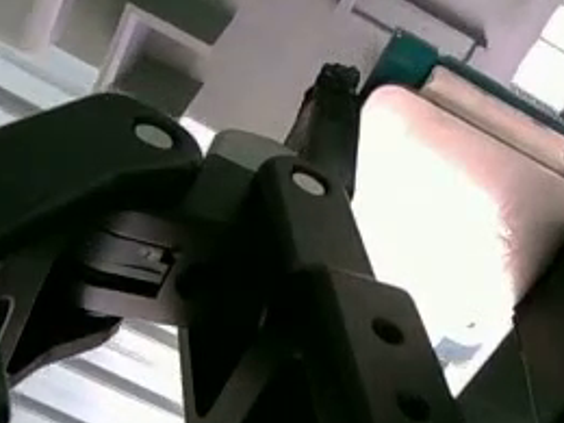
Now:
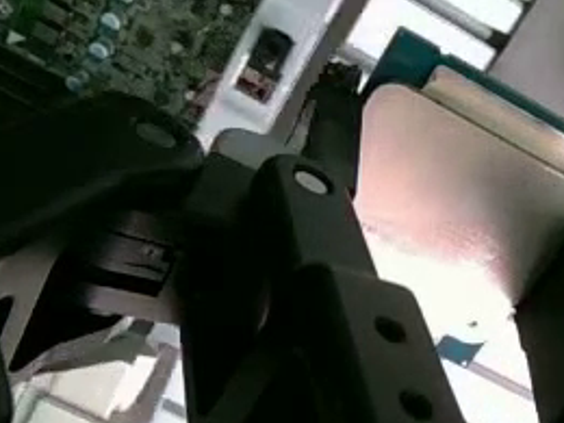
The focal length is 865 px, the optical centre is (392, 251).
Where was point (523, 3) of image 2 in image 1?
out of view
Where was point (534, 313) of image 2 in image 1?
on the gripper
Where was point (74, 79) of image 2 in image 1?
out of view
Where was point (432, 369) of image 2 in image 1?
on the gripper
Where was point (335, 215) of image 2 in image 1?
on the gripper
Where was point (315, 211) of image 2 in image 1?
on the gripper
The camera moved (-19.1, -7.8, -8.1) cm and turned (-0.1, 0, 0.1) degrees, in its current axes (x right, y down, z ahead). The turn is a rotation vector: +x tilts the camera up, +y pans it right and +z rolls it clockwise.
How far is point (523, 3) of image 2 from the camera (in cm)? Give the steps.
Same point in image 1: out of view, so can't triangulate
Estimated depth ≈ 37.8 cm
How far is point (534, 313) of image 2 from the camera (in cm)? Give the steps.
Same point in image 1: it moves with the camera, so can't triangulate
Estimated depth ≈ 15.1 cm
